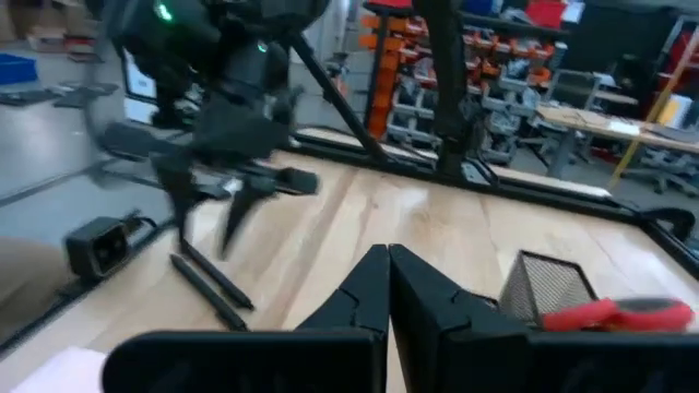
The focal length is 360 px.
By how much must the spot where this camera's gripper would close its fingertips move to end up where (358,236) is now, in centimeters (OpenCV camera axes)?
(0.0, 3.4, 37.8)

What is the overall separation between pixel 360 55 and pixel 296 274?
2399 mm

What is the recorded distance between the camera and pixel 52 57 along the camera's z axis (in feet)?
13.68

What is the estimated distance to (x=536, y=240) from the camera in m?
0.55

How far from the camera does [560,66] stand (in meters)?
3.86

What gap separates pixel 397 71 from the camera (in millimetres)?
2362

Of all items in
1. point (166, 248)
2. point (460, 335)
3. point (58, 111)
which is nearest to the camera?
point (460, 335)

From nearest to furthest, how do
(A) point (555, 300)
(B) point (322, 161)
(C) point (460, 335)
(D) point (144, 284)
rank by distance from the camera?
(C) point (460, 335)
(A) point (555, 300)
(D) point (144, 284)
(B) point (322, 161)

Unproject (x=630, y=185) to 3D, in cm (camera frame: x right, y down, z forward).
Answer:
(264.6, -12.1, 331.9)

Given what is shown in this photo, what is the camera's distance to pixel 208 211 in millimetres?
487

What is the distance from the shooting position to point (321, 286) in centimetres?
38.7

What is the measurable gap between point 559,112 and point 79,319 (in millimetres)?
2473

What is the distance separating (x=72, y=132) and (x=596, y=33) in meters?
4.90

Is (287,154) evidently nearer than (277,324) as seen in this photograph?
No

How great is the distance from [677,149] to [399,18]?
1741mm

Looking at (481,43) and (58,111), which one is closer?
(481,43)

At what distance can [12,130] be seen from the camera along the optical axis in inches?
96.38

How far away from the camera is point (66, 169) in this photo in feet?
6.87

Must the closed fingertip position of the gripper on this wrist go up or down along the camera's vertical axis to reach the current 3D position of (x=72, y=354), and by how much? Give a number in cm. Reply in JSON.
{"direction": "down", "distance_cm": 9.9}

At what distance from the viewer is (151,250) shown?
1.298ft

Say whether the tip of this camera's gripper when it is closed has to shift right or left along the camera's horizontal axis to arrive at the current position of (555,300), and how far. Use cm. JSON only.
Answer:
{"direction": "right", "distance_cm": 14.7}

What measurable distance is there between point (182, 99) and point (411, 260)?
0.78m

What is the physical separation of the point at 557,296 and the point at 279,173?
25.5 centimetres

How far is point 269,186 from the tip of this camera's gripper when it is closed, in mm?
227

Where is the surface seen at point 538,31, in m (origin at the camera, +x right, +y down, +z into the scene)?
(1.015, -0.901, 1.898)

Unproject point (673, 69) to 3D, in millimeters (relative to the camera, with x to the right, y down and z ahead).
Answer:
(3272, -1305, 3569)

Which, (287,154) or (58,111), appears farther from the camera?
(58,111)
